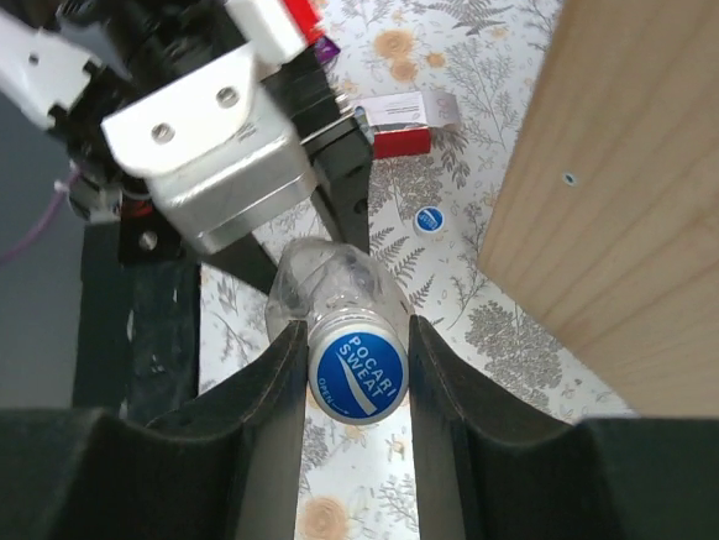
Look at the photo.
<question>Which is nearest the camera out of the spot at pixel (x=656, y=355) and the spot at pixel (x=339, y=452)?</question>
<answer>The spot at pixel (x=656, y=355).</answer>
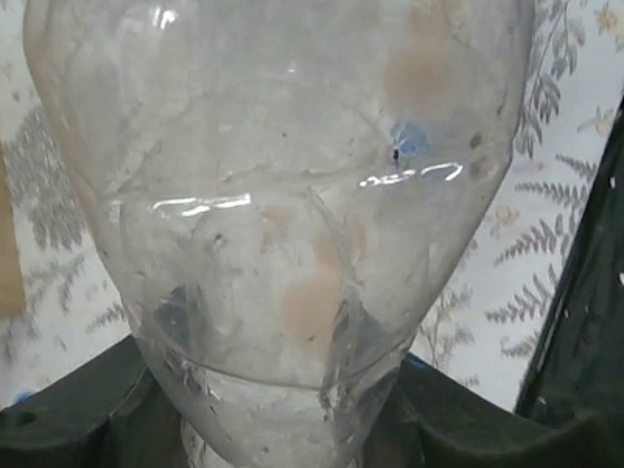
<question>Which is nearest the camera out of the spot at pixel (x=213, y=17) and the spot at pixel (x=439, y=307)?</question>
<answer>The spot at pixel (x=213, y=17).</answer>
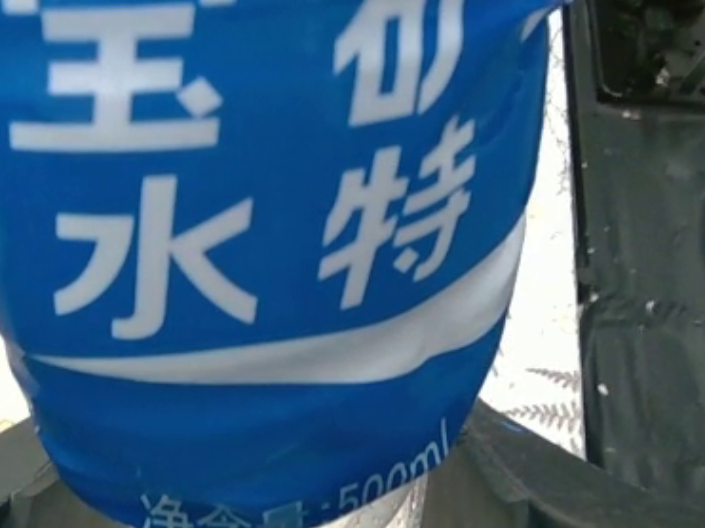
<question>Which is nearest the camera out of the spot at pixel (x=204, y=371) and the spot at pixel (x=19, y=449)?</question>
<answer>The spot at pixel (x=204, y=371).</answer>
